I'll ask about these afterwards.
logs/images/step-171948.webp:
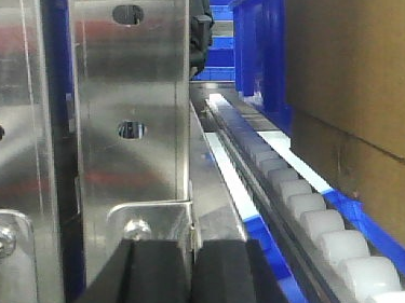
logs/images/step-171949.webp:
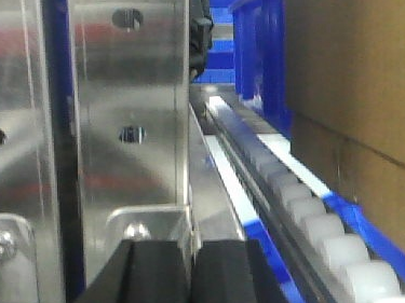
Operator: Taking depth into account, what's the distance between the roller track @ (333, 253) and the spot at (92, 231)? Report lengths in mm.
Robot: 170 mm
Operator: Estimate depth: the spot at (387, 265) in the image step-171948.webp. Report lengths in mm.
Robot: 312 mm
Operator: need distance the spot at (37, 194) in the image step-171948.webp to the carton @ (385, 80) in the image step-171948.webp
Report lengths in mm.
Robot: 200 mm
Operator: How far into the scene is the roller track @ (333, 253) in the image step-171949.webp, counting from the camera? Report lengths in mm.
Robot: 347 mm
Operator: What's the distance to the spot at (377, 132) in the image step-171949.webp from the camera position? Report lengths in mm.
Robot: 321 mm
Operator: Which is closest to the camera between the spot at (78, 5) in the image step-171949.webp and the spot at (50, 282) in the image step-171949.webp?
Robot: The spot at (78, 5) in the image step-171949.webp
